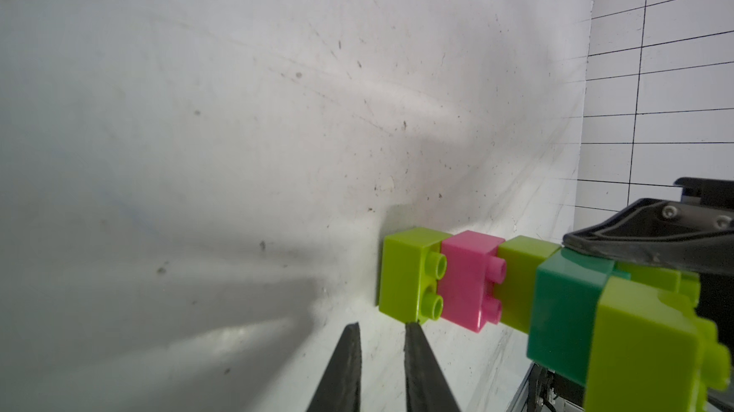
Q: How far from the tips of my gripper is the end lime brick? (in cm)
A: 2.6 cm
